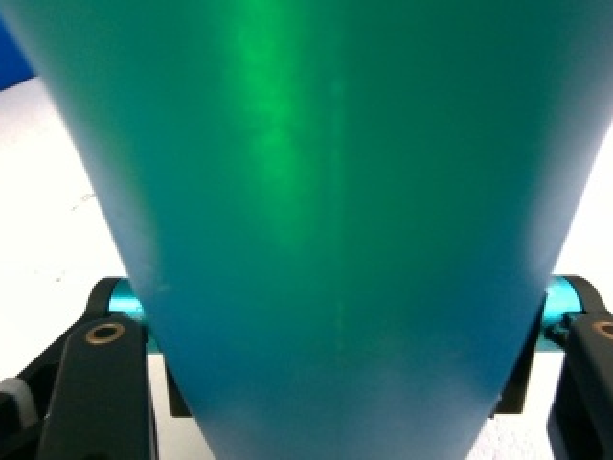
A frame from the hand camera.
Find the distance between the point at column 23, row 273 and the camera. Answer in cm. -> 19.7 centimetres
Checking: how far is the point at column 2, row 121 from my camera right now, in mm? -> 307 millimetres
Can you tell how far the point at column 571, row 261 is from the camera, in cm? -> 18.7 centimetres
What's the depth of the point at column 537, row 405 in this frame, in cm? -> 14.4 centimetres
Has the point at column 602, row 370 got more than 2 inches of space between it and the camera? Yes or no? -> yes
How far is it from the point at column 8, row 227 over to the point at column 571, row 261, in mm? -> 283 millimetres
